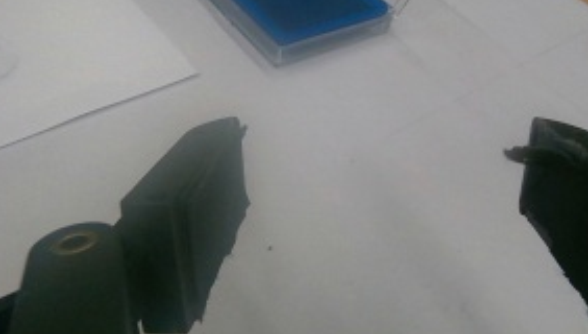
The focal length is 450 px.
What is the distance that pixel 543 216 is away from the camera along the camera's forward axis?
0.086 meters

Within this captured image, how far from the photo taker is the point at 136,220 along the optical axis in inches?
2.73

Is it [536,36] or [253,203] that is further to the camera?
[536,36]

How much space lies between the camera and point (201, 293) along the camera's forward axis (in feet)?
0.256

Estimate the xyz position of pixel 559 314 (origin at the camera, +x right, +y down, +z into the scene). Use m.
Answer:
(0.106, 0.059, 0.172)

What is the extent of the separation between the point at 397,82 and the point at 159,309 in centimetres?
20.3

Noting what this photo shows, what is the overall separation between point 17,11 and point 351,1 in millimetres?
173

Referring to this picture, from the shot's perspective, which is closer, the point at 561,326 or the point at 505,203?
the point at 561,326

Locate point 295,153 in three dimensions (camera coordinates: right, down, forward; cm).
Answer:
(0.1, -0.6, 20.4)

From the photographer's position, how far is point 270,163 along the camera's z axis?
0.651 feet

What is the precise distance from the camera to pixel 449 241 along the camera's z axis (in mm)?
187

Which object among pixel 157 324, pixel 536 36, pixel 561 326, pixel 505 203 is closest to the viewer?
pixel 157 324

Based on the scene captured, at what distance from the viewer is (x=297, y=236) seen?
178mm

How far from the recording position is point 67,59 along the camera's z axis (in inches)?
8.61

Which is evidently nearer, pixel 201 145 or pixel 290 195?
pixel 201 145

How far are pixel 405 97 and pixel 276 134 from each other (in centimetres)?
7.9

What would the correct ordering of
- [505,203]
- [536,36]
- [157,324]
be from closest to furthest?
[157,324] < [505,203] < [536,36]

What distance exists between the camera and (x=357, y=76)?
0.245 meters

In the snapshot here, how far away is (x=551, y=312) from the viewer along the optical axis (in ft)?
0.567

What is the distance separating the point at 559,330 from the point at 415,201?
74 millimetres

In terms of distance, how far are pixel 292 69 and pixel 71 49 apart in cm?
10.5

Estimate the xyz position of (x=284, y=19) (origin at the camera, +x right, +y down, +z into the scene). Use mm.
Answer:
(-5, -79, 242)

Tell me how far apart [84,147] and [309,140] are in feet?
0.302
